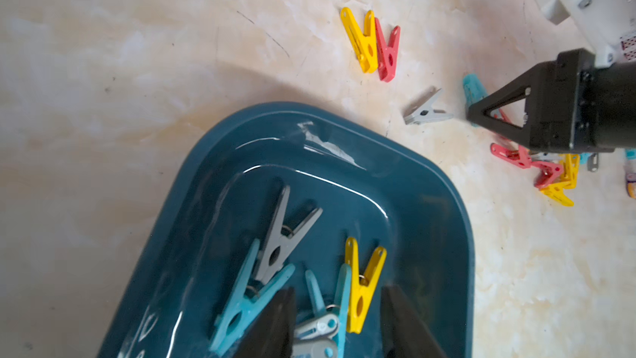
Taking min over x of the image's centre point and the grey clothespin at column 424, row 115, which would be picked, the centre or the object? The centre
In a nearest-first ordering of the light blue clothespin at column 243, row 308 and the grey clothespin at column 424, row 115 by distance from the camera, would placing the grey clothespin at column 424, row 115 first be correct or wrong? Wrong
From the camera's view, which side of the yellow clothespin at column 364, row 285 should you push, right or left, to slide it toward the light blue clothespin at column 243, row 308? Right
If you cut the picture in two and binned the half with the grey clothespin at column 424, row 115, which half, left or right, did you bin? Right
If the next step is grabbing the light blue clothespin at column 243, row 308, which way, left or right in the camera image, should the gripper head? Left
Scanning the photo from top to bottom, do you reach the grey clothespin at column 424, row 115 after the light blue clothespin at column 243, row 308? No
